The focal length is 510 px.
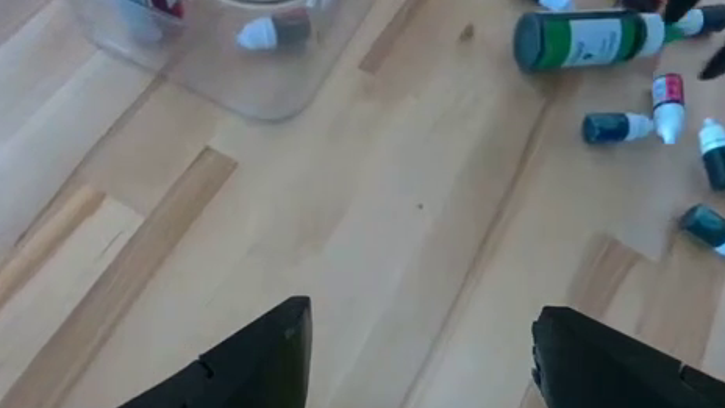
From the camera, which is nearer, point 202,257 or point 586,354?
point 586,354

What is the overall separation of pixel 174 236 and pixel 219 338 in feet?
0.194

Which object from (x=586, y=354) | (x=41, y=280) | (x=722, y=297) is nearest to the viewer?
(x=586, y=354)

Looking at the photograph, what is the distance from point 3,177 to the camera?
0.885 ft

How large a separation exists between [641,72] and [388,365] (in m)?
0.271

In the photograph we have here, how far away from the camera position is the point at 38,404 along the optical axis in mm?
232

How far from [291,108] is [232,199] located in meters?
0.067

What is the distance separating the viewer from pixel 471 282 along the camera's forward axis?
0.279 m

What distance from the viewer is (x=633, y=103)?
1.119 ft

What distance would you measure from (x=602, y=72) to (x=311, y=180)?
21.7cm

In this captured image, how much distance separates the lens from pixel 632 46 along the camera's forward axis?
0.330 meters

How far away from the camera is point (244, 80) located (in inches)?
12.20

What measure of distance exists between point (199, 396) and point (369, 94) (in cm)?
27.2

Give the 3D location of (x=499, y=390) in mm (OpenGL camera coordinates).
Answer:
(72, -98, -258)

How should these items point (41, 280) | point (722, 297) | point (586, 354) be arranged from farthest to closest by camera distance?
1. point (722, 297)
2. point (41, 280)
3. point (586, 354)

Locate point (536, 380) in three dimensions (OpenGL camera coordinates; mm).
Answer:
(93, -94, -261)

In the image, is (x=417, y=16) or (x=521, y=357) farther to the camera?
(x=417, y=16)

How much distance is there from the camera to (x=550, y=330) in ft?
0.311

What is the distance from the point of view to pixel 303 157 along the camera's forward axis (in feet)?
0.970

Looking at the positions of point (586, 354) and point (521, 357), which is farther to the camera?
point (521, 357)

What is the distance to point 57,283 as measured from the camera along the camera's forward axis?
0.829 feet

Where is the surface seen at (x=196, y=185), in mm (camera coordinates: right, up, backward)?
(-91, 10, -281)

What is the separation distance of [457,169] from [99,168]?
20.0 cm
